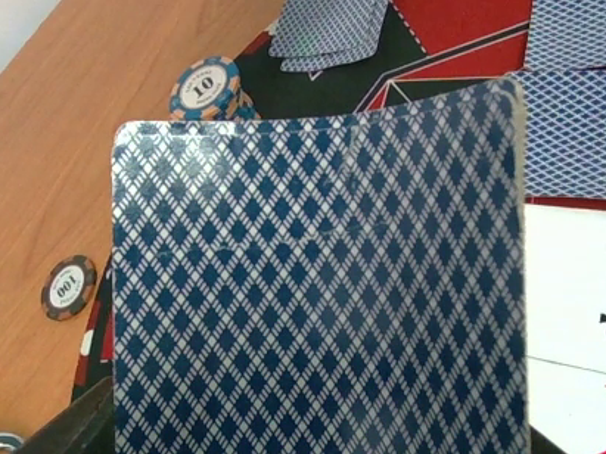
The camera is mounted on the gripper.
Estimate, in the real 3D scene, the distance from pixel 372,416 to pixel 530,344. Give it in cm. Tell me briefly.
The distance from pixel 372,416 to pixel 530,344 is 16.3 centimeters.
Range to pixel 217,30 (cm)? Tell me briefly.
The range from the camera to pixel 217,30 is 38.3 centimeters.
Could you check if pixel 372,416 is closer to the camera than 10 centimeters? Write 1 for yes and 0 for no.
1
